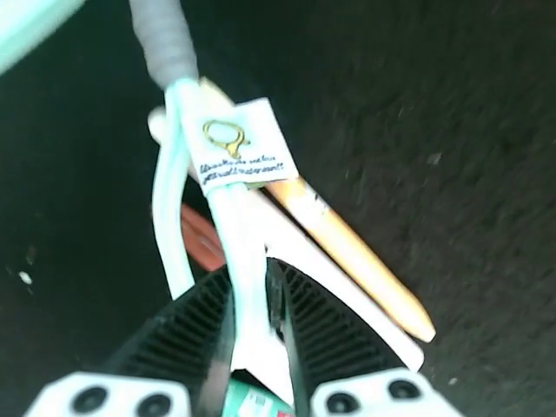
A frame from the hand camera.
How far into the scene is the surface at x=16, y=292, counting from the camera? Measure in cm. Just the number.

16.7

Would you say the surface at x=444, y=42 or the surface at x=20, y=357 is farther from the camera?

surface at x=20, y=357

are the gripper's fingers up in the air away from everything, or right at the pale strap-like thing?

they're right at the pale strap-like thing, one on either side of it.

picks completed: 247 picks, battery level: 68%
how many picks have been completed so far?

247 picks

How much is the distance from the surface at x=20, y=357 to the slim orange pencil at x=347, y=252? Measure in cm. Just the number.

15.1

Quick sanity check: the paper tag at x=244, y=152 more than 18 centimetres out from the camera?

no

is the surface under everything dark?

yes, it's dark

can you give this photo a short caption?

a gripper with black ribbed fingers reaches for a pale mint item lying over some long thin sticks on a dark surface.

